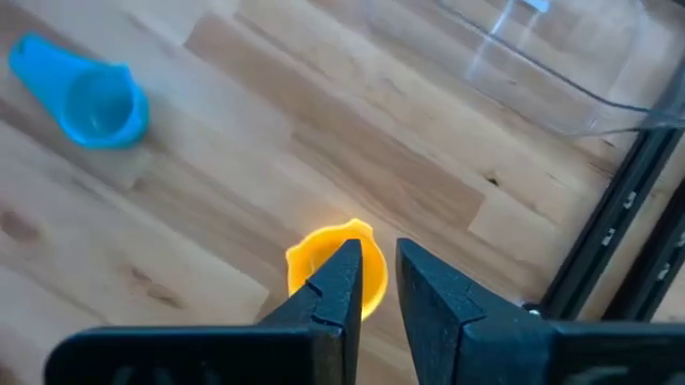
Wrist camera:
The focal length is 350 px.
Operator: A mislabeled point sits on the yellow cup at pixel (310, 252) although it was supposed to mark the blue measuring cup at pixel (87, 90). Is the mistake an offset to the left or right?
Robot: Right
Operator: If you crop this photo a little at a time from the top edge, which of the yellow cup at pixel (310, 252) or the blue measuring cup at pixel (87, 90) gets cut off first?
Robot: The blue measuring cup
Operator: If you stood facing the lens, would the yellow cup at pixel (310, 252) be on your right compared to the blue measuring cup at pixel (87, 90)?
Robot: No
